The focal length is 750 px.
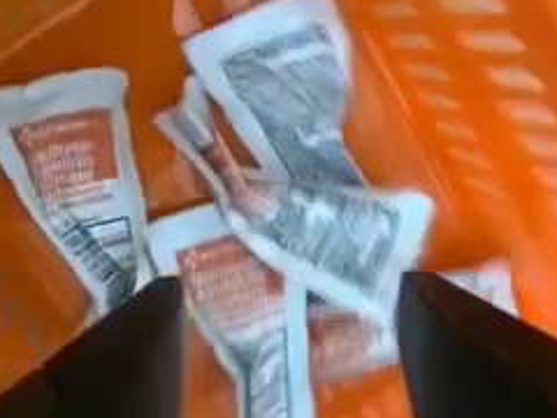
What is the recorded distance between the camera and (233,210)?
149 millimetres

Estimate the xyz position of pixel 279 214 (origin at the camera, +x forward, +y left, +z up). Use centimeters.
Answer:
(15.1, 0.0, -0.1)

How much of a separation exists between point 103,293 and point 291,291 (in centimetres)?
3.8

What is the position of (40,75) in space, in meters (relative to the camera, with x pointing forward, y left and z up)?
(0.140, 0.046, 0.026)

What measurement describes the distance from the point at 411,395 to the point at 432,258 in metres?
0.07

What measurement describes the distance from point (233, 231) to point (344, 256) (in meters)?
0.02

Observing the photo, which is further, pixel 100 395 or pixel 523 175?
pixel 523 175

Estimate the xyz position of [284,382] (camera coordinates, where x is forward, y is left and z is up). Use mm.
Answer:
(161, -1, -36)

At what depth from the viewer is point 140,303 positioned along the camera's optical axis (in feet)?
0.30

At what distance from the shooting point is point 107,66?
14.2 centimetres

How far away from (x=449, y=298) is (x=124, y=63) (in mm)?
79

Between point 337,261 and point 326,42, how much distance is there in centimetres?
4.4

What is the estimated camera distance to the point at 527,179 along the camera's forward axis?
0.468 ft

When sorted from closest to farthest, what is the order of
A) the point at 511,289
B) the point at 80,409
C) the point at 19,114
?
the point at 80,409
the point at 19,114
the point at 511,289

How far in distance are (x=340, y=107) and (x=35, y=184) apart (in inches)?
2.43

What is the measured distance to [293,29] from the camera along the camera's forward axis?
0.474ft

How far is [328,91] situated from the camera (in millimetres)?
150

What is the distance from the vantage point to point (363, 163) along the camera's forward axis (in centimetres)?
16.1

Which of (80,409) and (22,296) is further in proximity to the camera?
(22,296)

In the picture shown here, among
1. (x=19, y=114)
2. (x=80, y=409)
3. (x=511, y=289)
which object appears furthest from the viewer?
(x=511, y=289)

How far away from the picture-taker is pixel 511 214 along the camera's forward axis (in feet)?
0.51

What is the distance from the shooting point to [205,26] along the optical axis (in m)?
0.14

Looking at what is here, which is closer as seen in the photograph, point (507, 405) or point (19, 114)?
point (507, 405)
